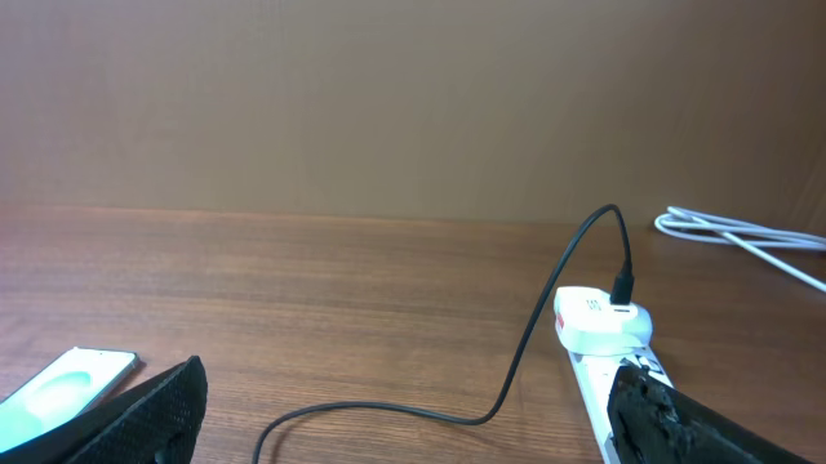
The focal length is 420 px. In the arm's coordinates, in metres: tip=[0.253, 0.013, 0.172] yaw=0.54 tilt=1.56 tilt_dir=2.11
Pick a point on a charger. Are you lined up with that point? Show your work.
Charger: at (602, 324)
Spot straight below the gripper: below the image
Gap right in the image ≈ 0.152 m
Gap up in the image ≈ 0.196 m
Image right, in the arm's axes = (cos(yaw), sin(yaw)) = (cos(0.54), sin(0.54)) = (0.858, 0.514)
Image up, in the arm's axes = (-sin(yaw), cos(yaw)) = (-0.514, 0.858)
Move = gap right × image right + gap up × image up = 0.152 × (0.858, 0.514) + 0.196 × (-0.514, 0.858) = (0.030, 0.246) m
Target = tip + move = (0.253, 0.013) + (0.030, 0.246) = (0.283, 0.259) m
Distance to move = √(0.030² + 0.246²) = 0.248 m
Lined up (within 0.02 m)? 0.248 ≥ 0.02, so no
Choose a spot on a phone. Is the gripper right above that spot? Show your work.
Phone: at (57, 386)
Spot straight below the gripper: below the image
Gap right in the image ≈ -0.280 m
Gap up in the image ≈ 0.173 m
Image right, in the arm's axes = (cos(yaw), sin(yaw)) = (cos(0.54), sin(0.54)) = (0.858, 0.514)
Image up, in the arm's axes = (-sin(yaw), cos(yaw)) = (-0.514, 0.858)
Move = gap right × image right + gap up × image up = -0.280 × (0.858, 0.514) + 0.173 × (-0.514, 0.858) = (-0.329, 0.005) m
Target = tip + move = (0.253, 0.013) + (-0.329, 0.005) = (-0.076, 0.018) m
Distance to move = √((-0.329)² + 0.005²) = 0.329 m
Lined up (within 0.02 m)? 0.329 ≥ 0.02, so no
